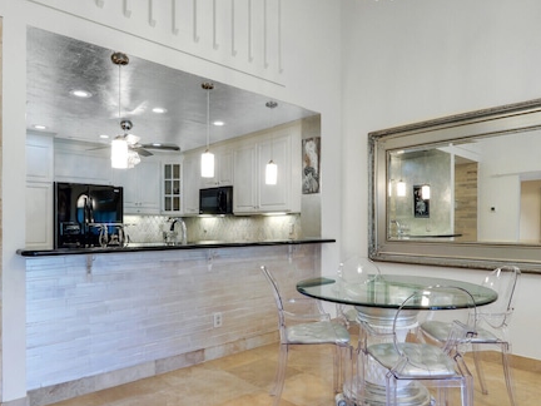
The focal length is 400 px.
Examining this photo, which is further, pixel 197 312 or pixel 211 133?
pixel 211 133

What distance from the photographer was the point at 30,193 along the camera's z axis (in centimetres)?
554

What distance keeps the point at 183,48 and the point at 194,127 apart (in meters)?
2.01

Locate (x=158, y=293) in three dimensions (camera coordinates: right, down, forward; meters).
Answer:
(-0.90, 0.73, 3.22)

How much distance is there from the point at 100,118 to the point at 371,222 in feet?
11.2

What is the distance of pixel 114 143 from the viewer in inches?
123

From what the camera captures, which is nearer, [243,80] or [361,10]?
[243,80]

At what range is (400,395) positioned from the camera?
251 cm

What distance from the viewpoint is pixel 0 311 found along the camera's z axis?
2.39m

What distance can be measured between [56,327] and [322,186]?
2.86 metres

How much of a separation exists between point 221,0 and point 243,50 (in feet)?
1.49

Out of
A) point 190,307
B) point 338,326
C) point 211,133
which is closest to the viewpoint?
point 338,326

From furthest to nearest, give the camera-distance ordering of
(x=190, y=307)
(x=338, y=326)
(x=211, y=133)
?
(x=211, y=133) → (x=190, y=307) → (x=338, y=326)

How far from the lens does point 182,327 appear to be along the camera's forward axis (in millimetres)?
3356

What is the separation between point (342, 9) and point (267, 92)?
1.69 m

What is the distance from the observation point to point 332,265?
4555 millimetres

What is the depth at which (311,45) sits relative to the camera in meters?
4.36

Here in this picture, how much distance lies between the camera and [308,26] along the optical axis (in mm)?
4317

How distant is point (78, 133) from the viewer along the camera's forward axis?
219 inches

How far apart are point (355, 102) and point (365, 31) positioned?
30.4 inches

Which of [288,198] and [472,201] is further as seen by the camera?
[288,198]

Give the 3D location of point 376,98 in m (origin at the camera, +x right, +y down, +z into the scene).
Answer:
(1.15, -1.14, 4.37)

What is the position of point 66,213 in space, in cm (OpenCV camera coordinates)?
(-294, 15, 576)
